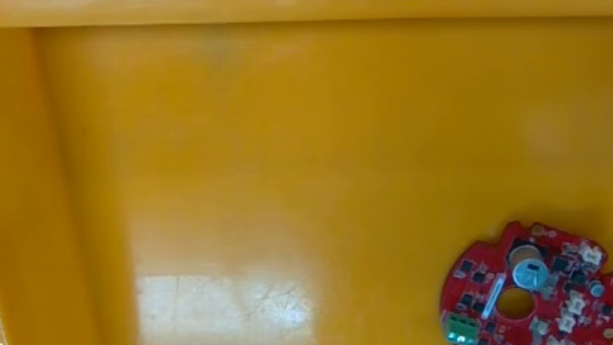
Give the depth of the red circuit board relative to the camera. In centimetres, please.
29.7

Could you tell me the width of the green terminal block in centimetres?
1.7

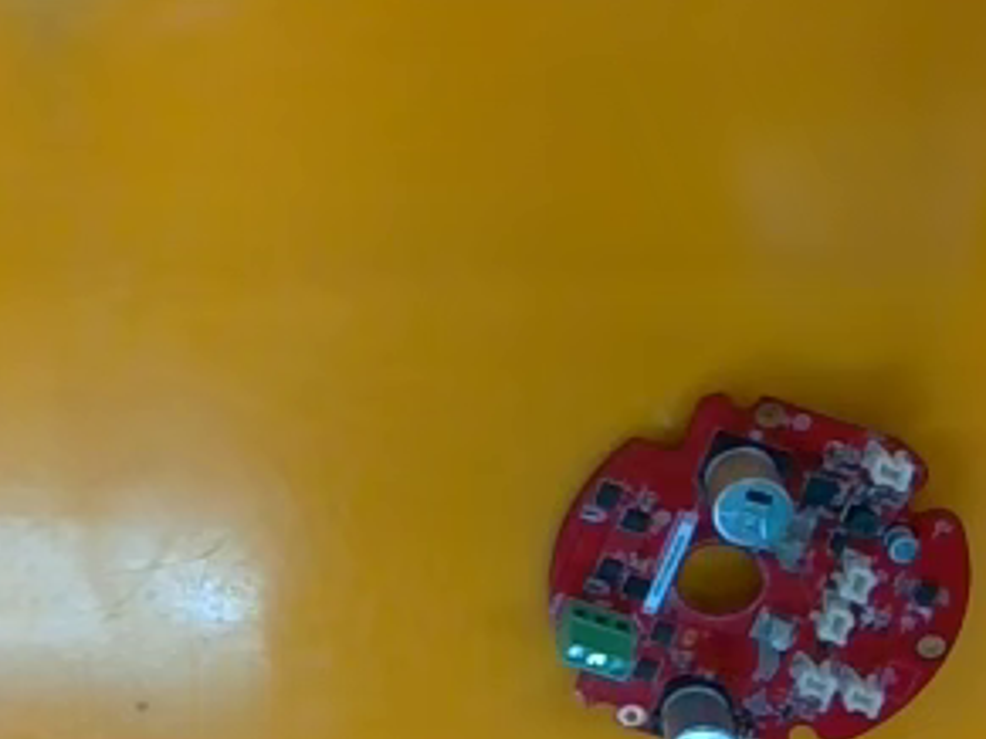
Give the depth of the red circuit board relative to the camera. In centimetres, please.
29.2

Could you tell me the width of the red circuit board in centimetres?
9.1

